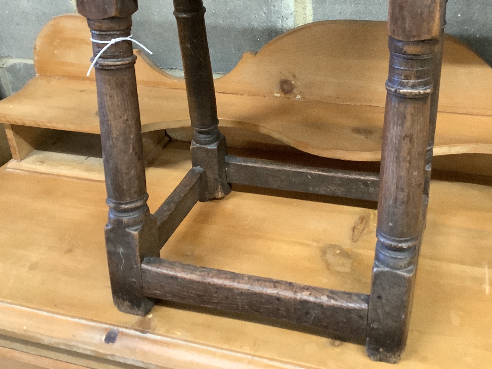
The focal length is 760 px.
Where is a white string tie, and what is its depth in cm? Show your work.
Location: (111, 43)
Opposite edges: (90, 63), (137, 40)
Span in the image = √((137 − 90)² + (63 − 40)²) = 52 px
Actual span ≈ 5.9 cm
Depth = focal length × actual span / span in the image = 760 × 5.9 / 52 = 86.2 cm
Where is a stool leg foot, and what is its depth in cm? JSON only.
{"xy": [408, 110], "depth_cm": 80.6}
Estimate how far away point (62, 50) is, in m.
1.450
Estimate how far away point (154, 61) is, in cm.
143.9
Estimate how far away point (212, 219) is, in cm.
118.6
